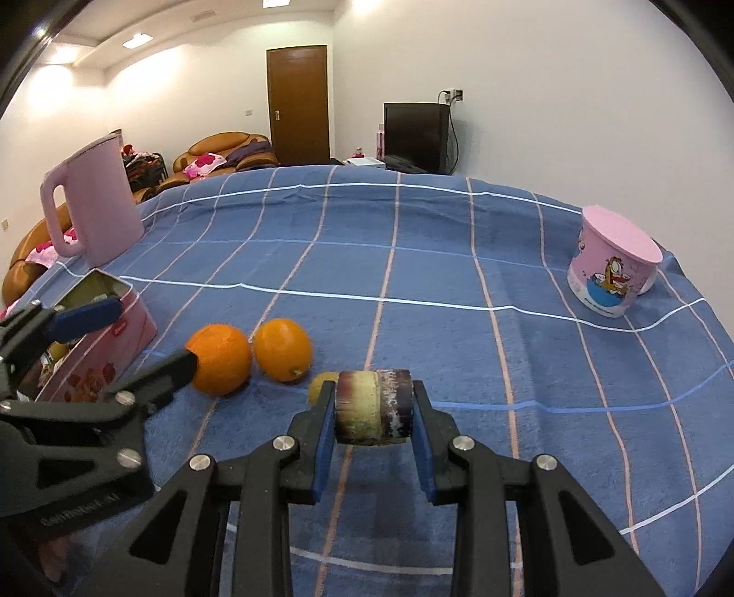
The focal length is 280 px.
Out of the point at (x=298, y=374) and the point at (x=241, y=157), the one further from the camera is the point at (x=241, y=157).
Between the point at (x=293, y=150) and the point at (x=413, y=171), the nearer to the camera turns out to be the point at (x=413, y=171).
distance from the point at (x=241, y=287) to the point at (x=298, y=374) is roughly 13 cm
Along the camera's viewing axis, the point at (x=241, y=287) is 24 cm out.
